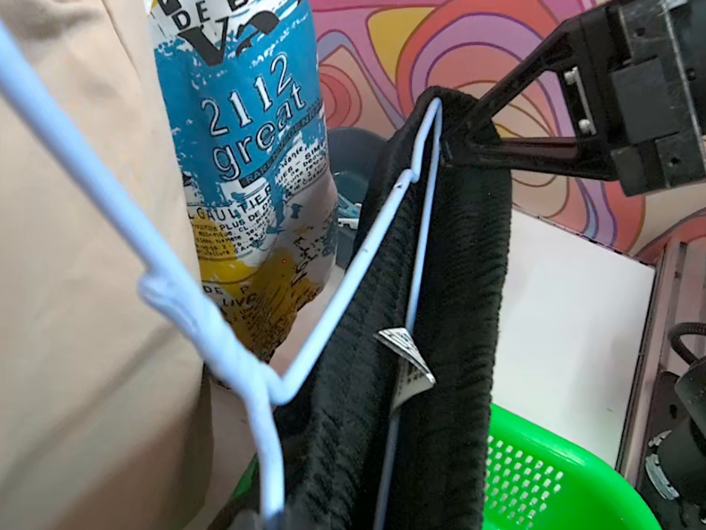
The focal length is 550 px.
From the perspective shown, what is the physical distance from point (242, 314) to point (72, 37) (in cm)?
25.5

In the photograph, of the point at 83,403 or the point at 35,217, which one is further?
the point at 83,403

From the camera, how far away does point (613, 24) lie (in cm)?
22.5

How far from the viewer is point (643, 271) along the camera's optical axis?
0.700m

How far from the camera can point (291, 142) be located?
30.5cm

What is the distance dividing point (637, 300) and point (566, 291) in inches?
3.01

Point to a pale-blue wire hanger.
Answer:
(24, 89)

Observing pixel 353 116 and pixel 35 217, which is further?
pixel 353 116

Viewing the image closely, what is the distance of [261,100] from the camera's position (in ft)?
0.876

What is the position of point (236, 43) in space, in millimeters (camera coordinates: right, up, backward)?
(-54, 95, -242)

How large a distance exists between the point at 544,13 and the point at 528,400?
1.293 ft

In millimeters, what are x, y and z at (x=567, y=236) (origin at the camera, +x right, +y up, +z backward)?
(254, 34, -721)

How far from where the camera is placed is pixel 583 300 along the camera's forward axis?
65.7 centimetres

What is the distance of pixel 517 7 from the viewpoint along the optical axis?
0.651 meters

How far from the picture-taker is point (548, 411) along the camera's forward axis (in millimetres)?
559

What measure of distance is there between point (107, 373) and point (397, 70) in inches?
25.86

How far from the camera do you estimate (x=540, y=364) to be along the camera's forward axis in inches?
23.28

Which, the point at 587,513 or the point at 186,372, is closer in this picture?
the point at 186,372
